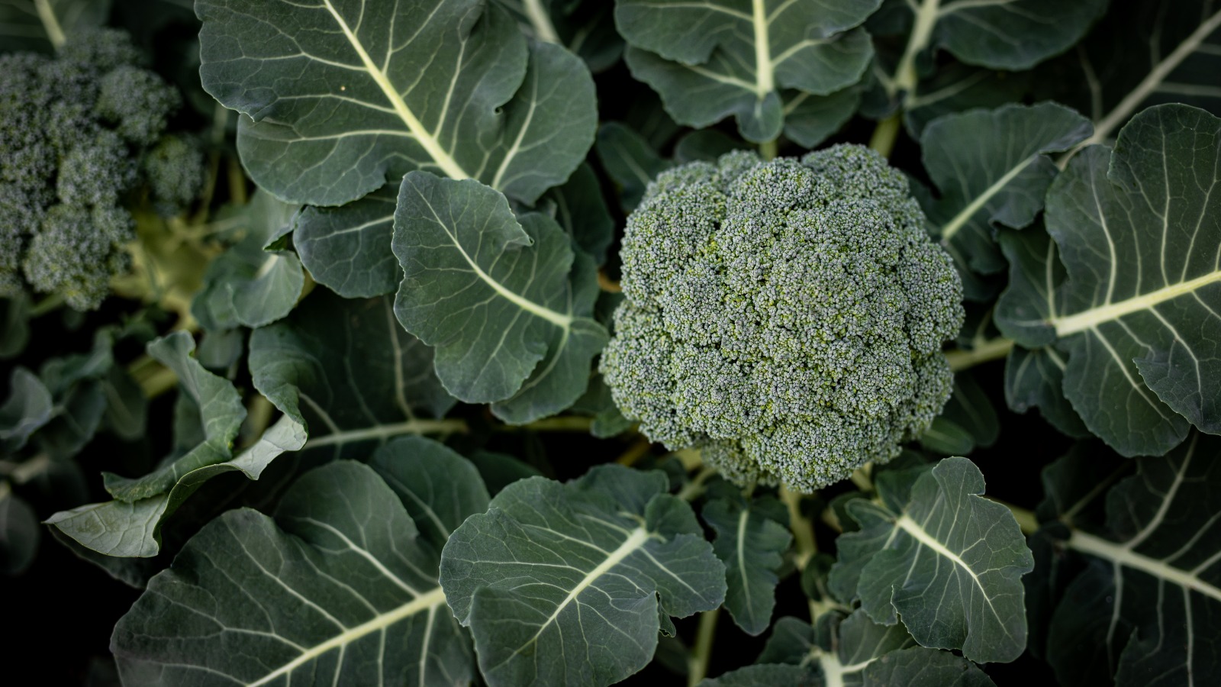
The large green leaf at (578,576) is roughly 12cm across.
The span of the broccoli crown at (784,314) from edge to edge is 17cm.
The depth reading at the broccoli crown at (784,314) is 45cm.
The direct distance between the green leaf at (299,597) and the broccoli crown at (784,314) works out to 27cm.
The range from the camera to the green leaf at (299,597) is 47cm.
